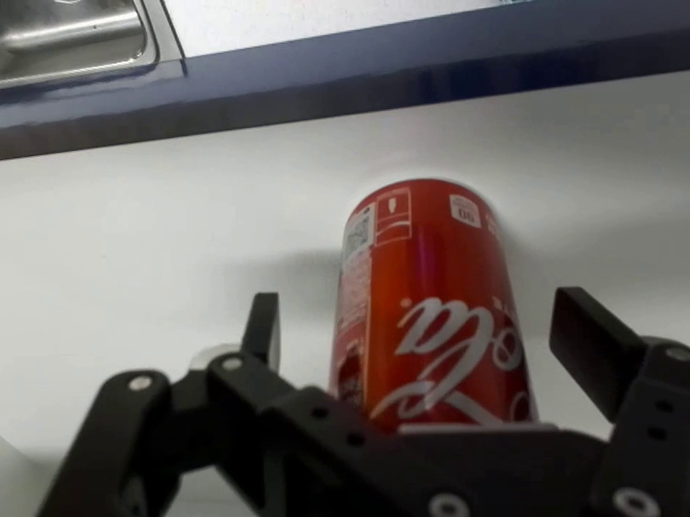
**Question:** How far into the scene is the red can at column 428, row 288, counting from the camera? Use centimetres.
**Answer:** 14.5 centimetres

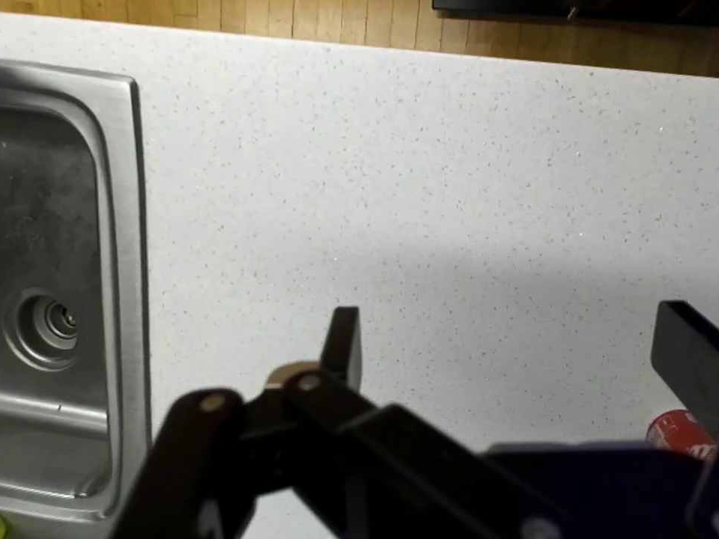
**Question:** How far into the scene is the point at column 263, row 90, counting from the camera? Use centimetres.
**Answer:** 47.1 centimetres

